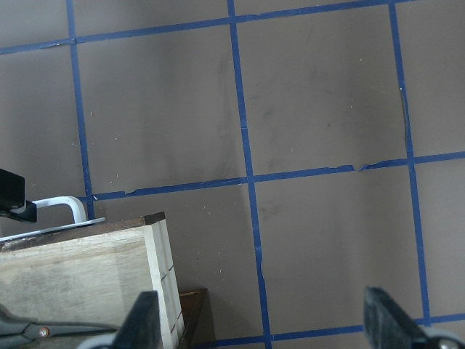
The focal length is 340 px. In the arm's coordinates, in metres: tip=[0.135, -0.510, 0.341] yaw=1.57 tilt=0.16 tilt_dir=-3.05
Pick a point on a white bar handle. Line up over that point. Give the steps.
White bar handle: pixel (76, 206)
Where the gripper would land: (248, 228)
Error right in the picture ≈ -0.227 m
Error up in the picture ≈ 0.038 m
Picture right, in the arm's axes = (cos(yaw), sin(yaw)) = (cos(1.57), sin(1.57)) = (0.001, 1.000)
Picture up, in the arm's axes = (-sin(yaw), cos(yaw)) = (-1.000, 0.001)
Move = error right × picture right + error up × picture up = -0.227 × (0.001, 1.000) + 0.038 × (-1.000, 0.001) = (-0.038, -0.227) m
New position = tip + move = (0.135, -0.510) + (-0.038, -0.227) = (0.097, -0.737) m
Length of the move = √((-0.038)² + (-0.227)²) = 0.230 m
Lined up before moving (within 0.02 m)? 0.230 ≥ 0.02, so no
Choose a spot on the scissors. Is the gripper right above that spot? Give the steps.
Scissors: pixel (18, 332)
Where the gripper would land: (248, 228)
Error right in the picture ≈ -0.261 m
Error up in the picture ≈ -0.100 m
Picture right, in the arm's axes = (cos(yaw), sin(yaw)) = (cos(1.57), sin(1.57)) = (0.001, 1.000)
Picture up, in the arm's axes = (-sin(yaw), cos(yaw)) = (-1.000, 0.001)
Move = error right × picture right + error up × picture up = -0.261 × (0.001, 1.000) + (-0.100) × (-1.000, 0.001) = (0.100, -0.261) m
New position = tip + move = (0.135, -0.510) + (0.100, -0.261) = (0.235, -0.771) m
Length of the move = √(0.100² + (-0.261)²) = 0.280 m
Lined up (within 0.02 m)? 0.280 ≥ 0.02, so no
